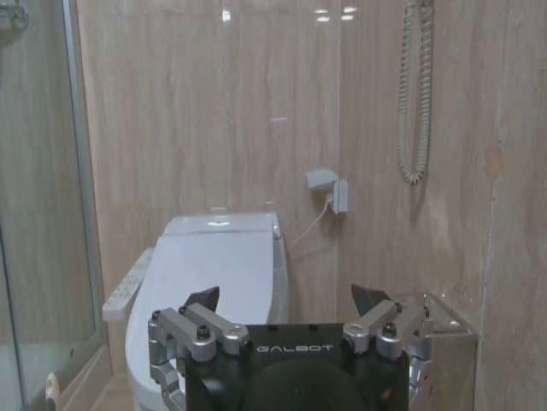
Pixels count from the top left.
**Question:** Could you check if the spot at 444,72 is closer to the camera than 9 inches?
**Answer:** no

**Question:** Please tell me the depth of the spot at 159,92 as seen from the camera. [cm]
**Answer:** Depth: 115.6 centimetres.

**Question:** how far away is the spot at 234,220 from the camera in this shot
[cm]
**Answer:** Looks like 100.4 centimetres.

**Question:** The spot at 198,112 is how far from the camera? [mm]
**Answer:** 1168 millimetres, roughly.

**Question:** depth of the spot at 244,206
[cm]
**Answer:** The spot at 244,206 sits about 121.0 centimetres away.

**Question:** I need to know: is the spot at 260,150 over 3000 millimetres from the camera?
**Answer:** no

